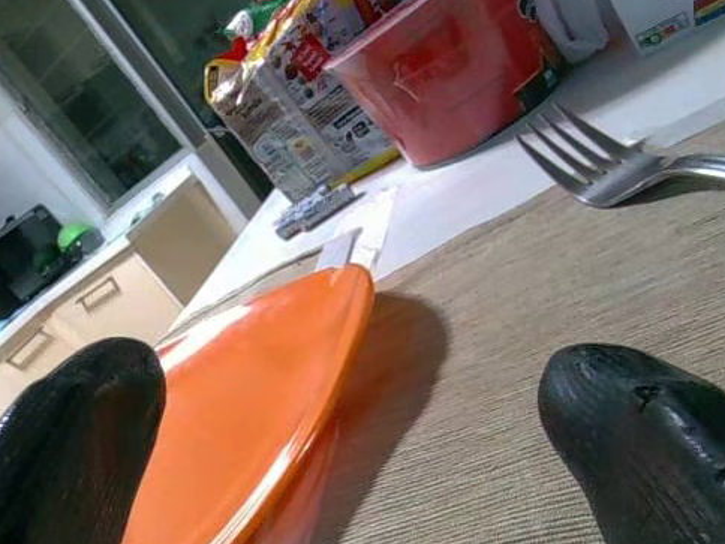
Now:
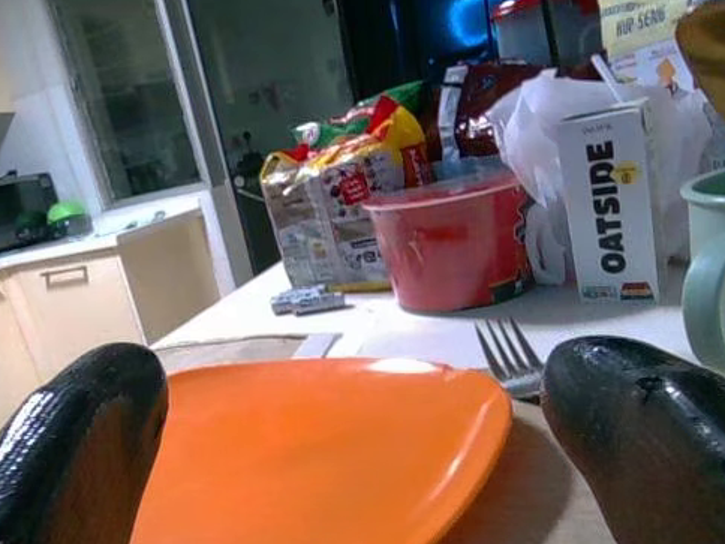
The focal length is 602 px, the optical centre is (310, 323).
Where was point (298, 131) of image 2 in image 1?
[230, 29]
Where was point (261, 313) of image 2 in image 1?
[270, 247]
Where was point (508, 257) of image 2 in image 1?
[523, 45]
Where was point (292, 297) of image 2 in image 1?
[295, 213]
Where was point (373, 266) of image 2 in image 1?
[369, 137]
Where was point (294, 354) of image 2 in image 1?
[309, 272]
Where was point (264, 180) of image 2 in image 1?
[212, 99]
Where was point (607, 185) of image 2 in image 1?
out of view
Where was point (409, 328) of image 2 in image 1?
[436, 186]
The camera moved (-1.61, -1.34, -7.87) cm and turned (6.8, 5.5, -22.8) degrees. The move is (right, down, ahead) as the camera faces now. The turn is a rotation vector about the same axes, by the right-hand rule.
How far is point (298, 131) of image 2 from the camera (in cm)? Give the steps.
Match in image 1: (230, 29)
Lens distortion: small
Without the rotation = (230, 29) rotated by (-6.8, -5.5, 22.8) degrees = (280, 91)
Parallax in y = 91 - 131 = -40 px
Pixels from centre = 91 - 323 = -232 px
Depth = (focal length × move down - pixels from centre × move ahead) / parallax = (602 × (-1.34) - (-232) × (-7.87)) / (-40) = (-806.68 - 1825.84) / (-40) = -2632.52 / (-40) = 65.8 cm
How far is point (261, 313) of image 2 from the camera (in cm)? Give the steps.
Match in image 1: (270, 247)
Lens distortion: small
Without the rotation = (270, 247) rotated by (-6.8, -5.5, 22.8) degrees = (232, 296)
Parallax in x = 232 - 261 = -29 px
Pixels from centre = 232 - 310 = -78 px
Depth = (focal length × move right - pixels from centre × move ahead) / parallax = (602 × (-1.61) - (-78) × (-7.87)) / (-29) = (-969.22 - 613.86) / (-29) = -1583.08 / (-29) = 54.6 cm
